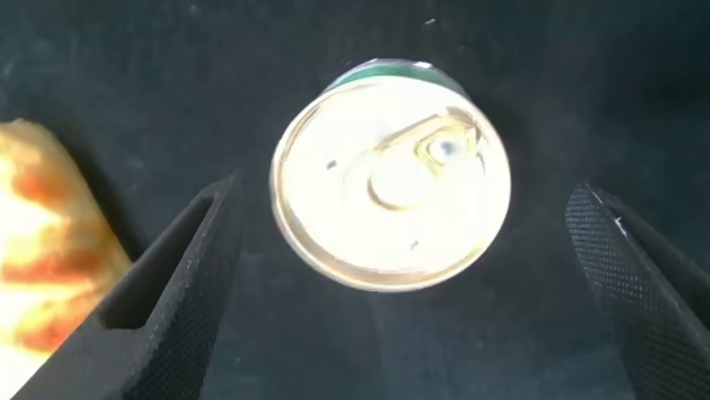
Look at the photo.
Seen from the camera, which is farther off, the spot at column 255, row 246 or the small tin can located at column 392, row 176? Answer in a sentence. Looking at the spot at column 255, row 246 and the small tin can located at column 392, row 176, the one further back is the spot at column 255, row 246.
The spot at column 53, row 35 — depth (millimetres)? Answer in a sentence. The image puts the spot at column 53, row 35 at a depth of 144 millimeters.
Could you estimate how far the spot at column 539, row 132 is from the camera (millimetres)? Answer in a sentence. The spot at column 539, row 132 is at a depth of 141 millimeters.
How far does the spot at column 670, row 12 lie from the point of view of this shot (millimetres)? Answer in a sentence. The spot at column 670, row 12 is at a depth of 123 millimeters.
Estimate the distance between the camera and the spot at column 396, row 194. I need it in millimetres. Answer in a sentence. From where the picture was taken, the spot at column 396, row 194 is about 135 millimeters away.
